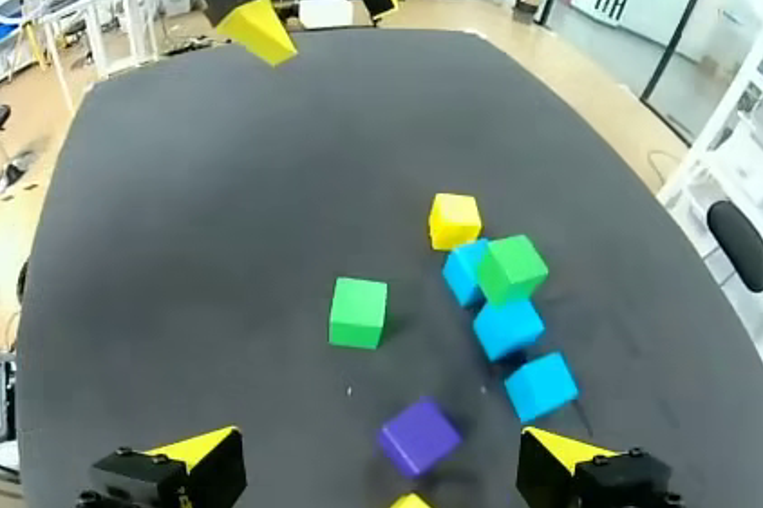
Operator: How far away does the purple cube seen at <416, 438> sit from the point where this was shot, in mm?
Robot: About 180 mm.
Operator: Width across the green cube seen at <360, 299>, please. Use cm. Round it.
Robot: Roughly 3 cm.
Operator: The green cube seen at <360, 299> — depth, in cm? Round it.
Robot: Roughly 22 cm.
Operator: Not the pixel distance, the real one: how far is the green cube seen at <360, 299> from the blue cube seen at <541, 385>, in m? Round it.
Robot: About 0.12 m, straight-line.
